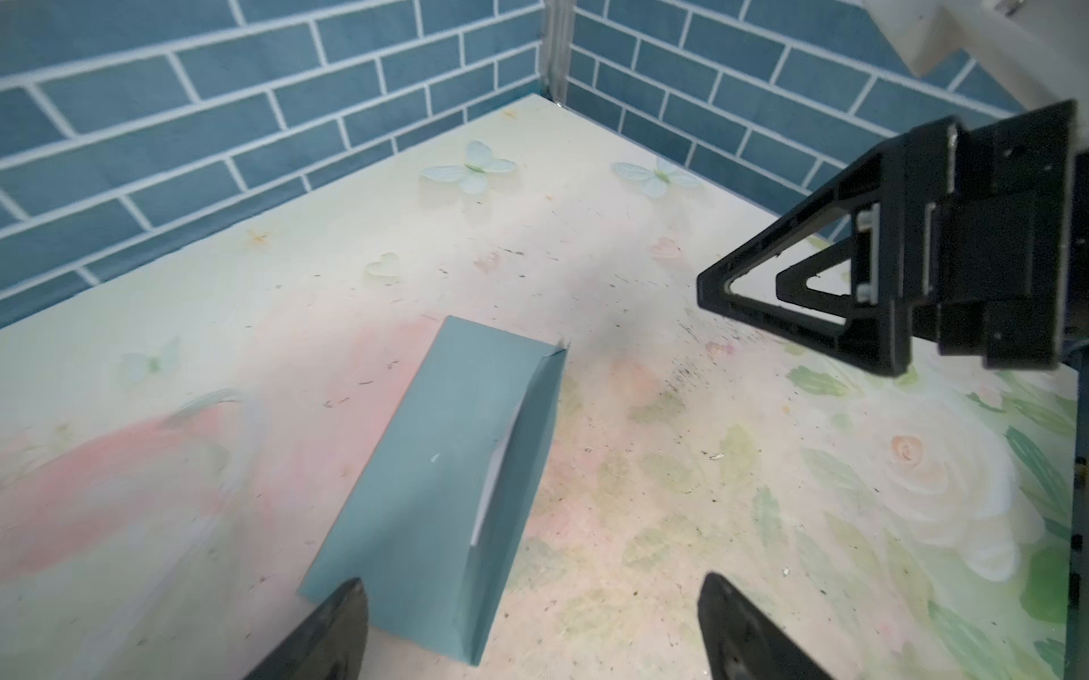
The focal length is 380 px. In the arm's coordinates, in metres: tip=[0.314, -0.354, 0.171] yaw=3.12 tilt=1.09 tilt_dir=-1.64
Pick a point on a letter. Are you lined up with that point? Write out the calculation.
Letter: pixel (492, 477)
Going straight down, the gripper lands at: (503, 636)
Offset right in the image ≈ -0.011 m
Offset up in the image ≈ 0.090 m
Image right, in the arm's axes = (cos(yaw), sin(yaw)) = (cos(3.12), sin(3.12)) = (-1.000, 0.022)
Image up, in the arm's axes = (-sin(yaw), cos(yaw)) = (-0.022, -1.000)
Move = offset right × image right + offset up × image up = -0.011 × (-1.000, 0.022) + 0.090 × (-0.022, -1.000) = (0.009, -0.090) m
New position = tip + move = (0.314, -0.354) + (0.009, -0.090) = (0.323, -0.444) m
Length of the move = √(0.009² + (-0.090)²) = 0.090 m
Lined up (within 0.02 m)? 0.090 ≥ 0.02, so no
